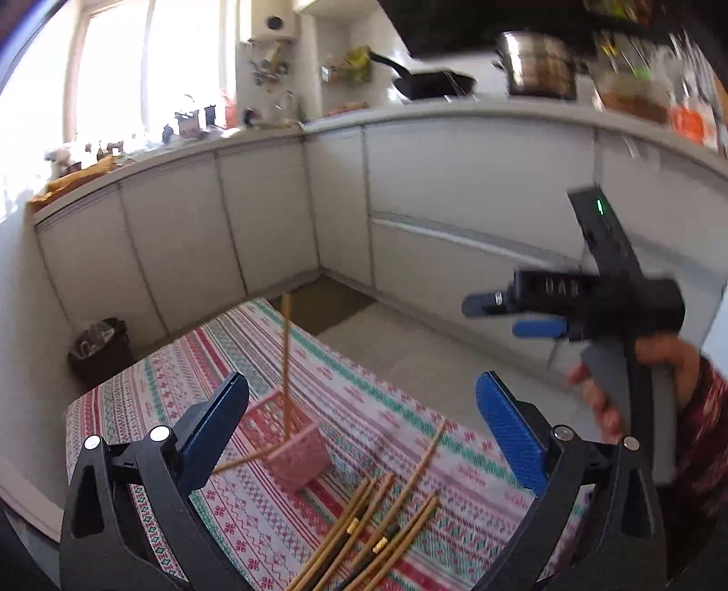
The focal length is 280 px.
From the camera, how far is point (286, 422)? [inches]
11.2
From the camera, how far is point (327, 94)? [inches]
49.1
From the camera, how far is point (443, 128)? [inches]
24.8
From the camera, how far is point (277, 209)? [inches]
44.2
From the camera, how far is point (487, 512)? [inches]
8.9
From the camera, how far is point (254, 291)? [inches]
46.5
